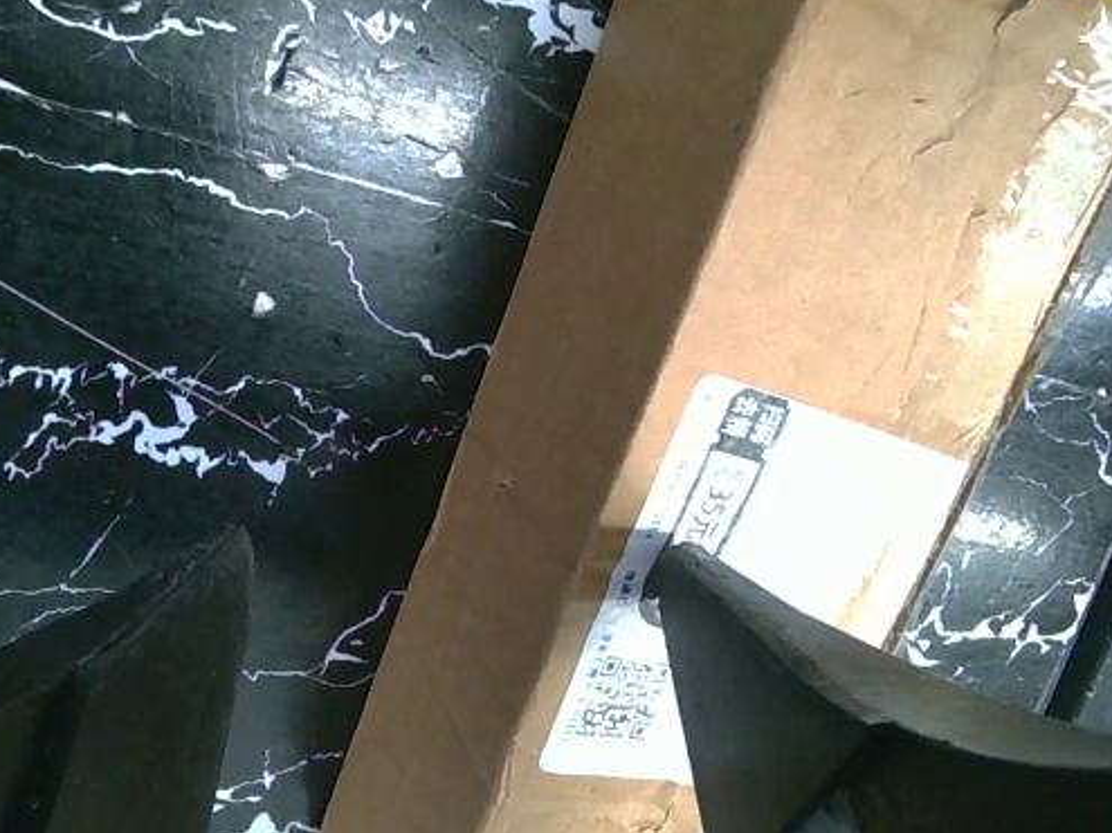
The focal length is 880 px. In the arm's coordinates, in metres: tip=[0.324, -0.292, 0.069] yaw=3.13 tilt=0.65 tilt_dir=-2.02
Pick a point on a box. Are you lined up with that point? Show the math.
Box: at (854, 138)
Where the gripper would land if lowered straight down: (384, 464)
Error right in the image ~ 0.058 m
Error up in the image ~ 0.069 m
Image right, in the arm's axes = (cos(yaw), sin(yaw)) = (cos(3.13), sin(3.13)) = (-1.000, 0.012)
Image up, in the arm's axes = (-sin(yaw), cos(yaw)) = (-0.012, -1.000)
Move = error right * image right + error up * image up = 0.058 * (-1.000, 0.012) + 0.069 * (-0.012, -1.000) = (-0.059, -0.068) m
New position = tip + move = (0.324, -0.292) + (-0.059, -0.068) = (0.265, -0.360) m
Distance to move = sqrt((-0.059)**2 + (-0.068)**2) = 0.090 m
Lined up (within 0.02 m)? 0.090 >= 0.02, so no
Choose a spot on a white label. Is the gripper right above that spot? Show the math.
White label: at (823, 508)
Where the gripper would land if lowered straight down: (384, 464)
Error right in the image ~ 0.063 m
Error up in the image ~ 0.008 m (measured parallel to the ground, though from here the point appears below the landing spot)
Image right, in the arm's axes = (cos(yaw), sin(yaw)) = (cos(3.13), sin(3.13)) = (-1.000, 0.012)
Image up, in the arm's axes = (-sin(yaw), cos(yaw)) = (-0.012, -1.000)
Move = error right * image right + error up * image up = 0.063 * (-1.000, 0.012) + 0.008 * (-0.012, -1.000) = (-0.063, -0.007) m
New position = tip + move = (0.324, -0.292) + (-0.063, -0.007) = (0.261, -0.299) m
Distance to move = sqrt((-0.063)**2 + (-0.007)**2) = 0.063 m
Lined up (within 0.02 m)? 0.063 >= 0.02, so no
